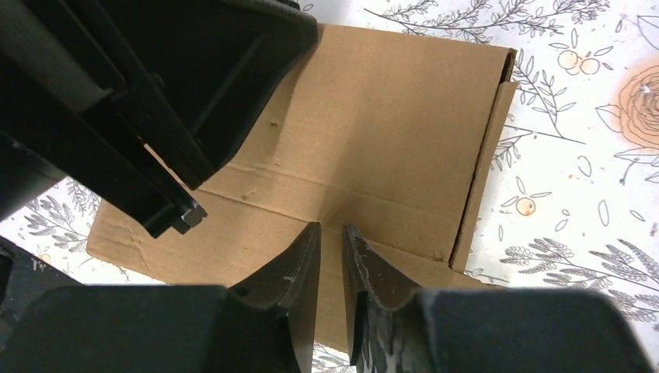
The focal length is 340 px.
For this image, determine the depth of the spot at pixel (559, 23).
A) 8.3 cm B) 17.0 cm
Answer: B) 17.0 cm
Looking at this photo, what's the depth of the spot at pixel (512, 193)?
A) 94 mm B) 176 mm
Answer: B) 176 mm
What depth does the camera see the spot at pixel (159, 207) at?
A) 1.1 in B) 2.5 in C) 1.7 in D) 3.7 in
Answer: D) 3.7 in
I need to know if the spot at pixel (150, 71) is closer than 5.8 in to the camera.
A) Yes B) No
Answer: A) Yes
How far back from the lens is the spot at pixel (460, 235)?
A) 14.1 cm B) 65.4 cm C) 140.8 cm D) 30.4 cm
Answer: A) 14.1 cm
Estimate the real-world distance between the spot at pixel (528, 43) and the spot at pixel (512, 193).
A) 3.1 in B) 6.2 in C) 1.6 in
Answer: A) 3.1 in
